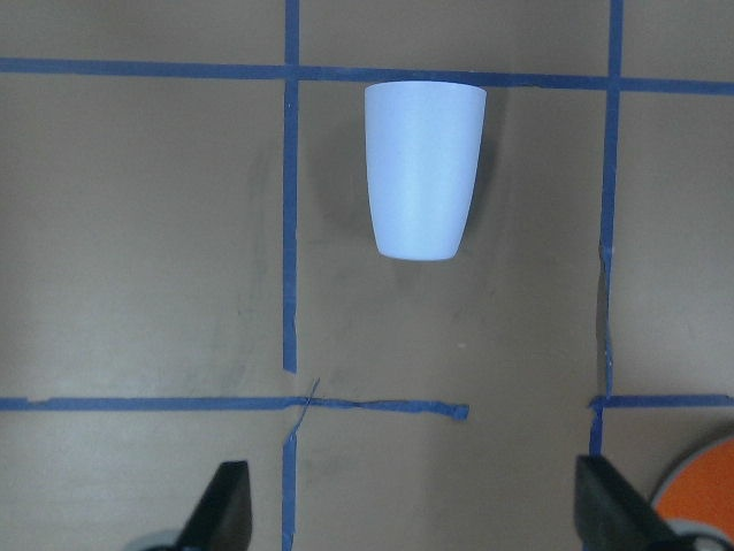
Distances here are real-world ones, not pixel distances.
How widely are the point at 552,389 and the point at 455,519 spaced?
12.7 centimetres

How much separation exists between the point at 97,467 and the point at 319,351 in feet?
0.609

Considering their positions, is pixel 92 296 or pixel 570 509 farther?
pixel 570 509

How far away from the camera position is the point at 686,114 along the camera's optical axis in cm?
39.7

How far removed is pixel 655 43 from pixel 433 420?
325mm

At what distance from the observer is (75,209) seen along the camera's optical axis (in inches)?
14.87

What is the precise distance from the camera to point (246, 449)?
400 millimetres

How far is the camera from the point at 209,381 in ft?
1.293

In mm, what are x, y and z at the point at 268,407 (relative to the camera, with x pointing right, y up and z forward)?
(-73, -99, 399)

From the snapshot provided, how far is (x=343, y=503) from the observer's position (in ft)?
1.341

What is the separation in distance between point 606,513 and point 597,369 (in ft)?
1.022

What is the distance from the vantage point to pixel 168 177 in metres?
0.380

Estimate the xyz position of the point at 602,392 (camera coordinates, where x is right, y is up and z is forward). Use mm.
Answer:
(182, -91, 413)

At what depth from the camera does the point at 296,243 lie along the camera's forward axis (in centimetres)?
38.9

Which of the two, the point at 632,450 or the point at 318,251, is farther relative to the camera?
the point at 632,450

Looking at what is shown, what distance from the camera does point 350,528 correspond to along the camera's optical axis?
41.1cm

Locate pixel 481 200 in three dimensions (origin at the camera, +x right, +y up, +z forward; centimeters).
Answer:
(8.5, 5.5, 39.5)

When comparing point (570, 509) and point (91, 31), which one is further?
point (570, 509)

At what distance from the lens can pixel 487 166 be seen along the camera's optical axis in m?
0.393

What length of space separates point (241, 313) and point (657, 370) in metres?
0.322

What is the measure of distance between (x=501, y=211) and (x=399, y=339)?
12.2cm
